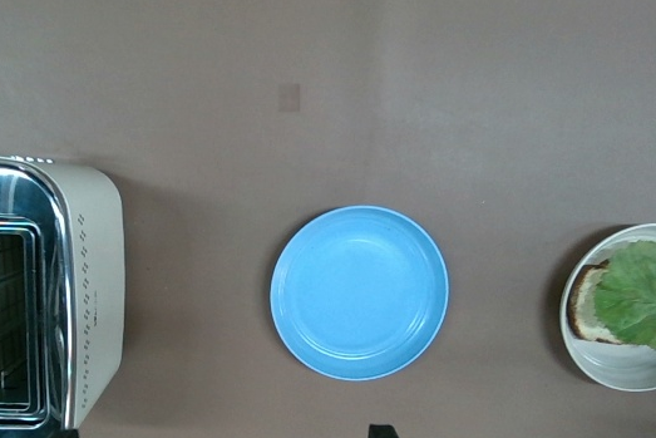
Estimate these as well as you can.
Against the plate near (359, 283) as a reference, what is the depth of the toaster relative to the camera? Answer farther or closer. closer
Taking the plate near (359, 283) as reference, does the lettuce leaf lie to the right or left of it in the picture? right
Across the image, toward the lettuce leaf, which way does the toaster need to go? Left or right? right
